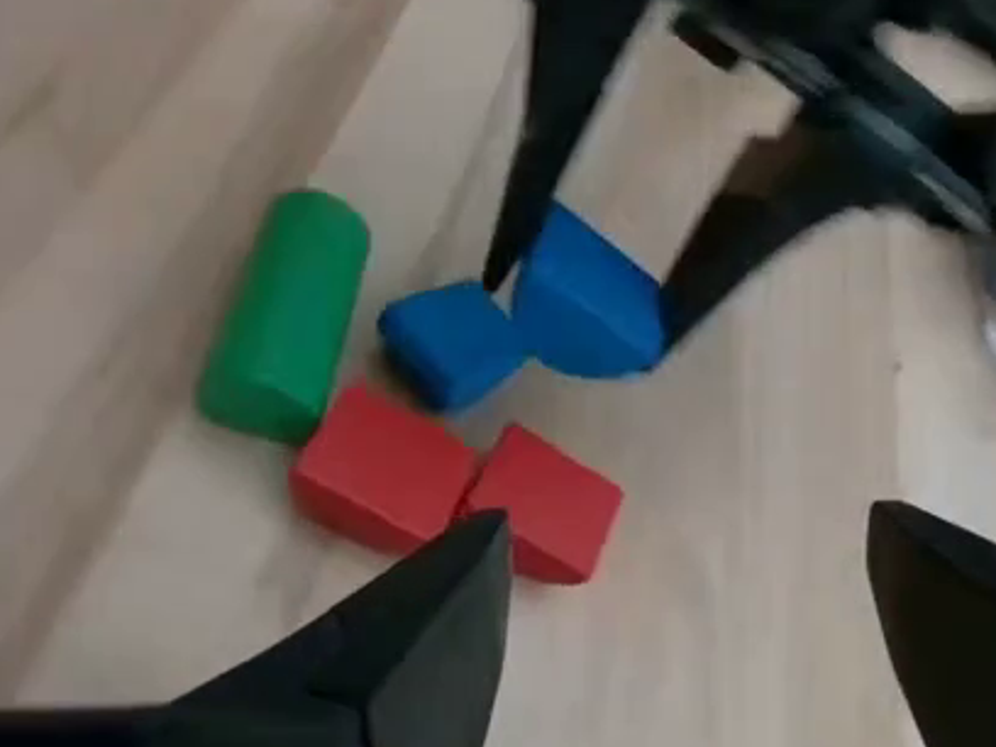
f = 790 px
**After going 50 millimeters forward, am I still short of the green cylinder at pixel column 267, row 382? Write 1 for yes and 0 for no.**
1

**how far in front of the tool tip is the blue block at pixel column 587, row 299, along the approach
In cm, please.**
~7.9 centimeters.

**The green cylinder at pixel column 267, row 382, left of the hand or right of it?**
Left.

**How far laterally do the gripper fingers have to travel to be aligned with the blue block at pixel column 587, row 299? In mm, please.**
Left: 16 millimeters.

